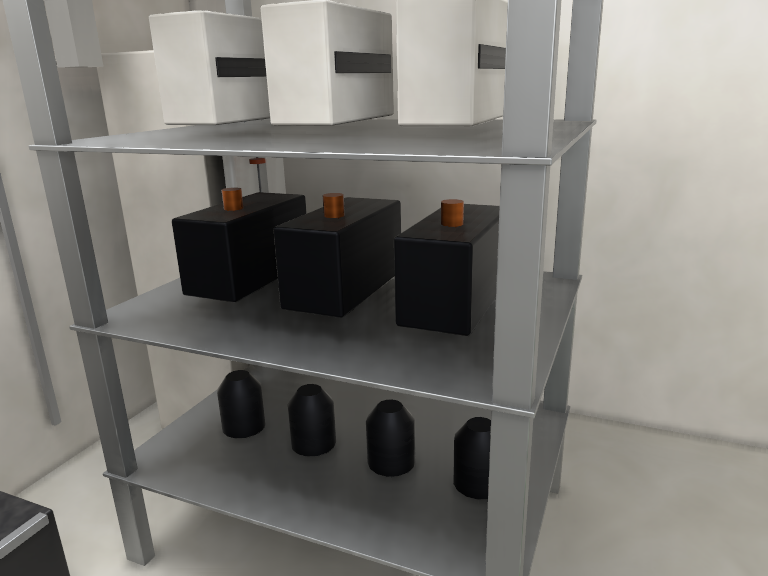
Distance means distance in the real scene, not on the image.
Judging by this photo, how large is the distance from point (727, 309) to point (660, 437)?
617 mm

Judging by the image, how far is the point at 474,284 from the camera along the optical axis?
1425mm

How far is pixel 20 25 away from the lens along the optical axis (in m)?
1.388

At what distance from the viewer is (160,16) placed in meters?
1.519

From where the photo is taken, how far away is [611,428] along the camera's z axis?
2.596 metres

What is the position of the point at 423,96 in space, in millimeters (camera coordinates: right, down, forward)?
(89, -429, 1315)

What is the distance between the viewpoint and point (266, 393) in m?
2.271

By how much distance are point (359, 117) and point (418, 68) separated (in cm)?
29.5

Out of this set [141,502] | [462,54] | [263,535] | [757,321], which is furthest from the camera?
[757,321]

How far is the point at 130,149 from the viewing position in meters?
1.364

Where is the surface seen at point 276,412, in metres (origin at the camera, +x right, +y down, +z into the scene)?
(-0.392, 0.454, 2.139)

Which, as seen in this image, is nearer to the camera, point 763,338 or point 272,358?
point 272,358

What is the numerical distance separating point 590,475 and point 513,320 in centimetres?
145.5

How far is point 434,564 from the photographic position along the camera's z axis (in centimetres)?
145.2

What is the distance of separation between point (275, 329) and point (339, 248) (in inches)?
11.54

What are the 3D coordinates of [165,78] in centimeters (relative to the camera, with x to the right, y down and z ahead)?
(-58.6, -56.2, 157.5)

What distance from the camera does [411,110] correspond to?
4.384 ft

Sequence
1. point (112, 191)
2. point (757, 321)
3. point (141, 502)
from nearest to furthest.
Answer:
point (141, 502)
point (757, 321)
point (112, 191)

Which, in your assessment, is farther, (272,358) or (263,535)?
(263,535)

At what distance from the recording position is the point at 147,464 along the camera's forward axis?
186.7 centimetres

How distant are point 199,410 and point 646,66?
2.080 m

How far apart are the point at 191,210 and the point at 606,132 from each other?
1622 mm

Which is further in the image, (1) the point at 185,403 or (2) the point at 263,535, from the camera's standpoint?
(1) the point at 185,403
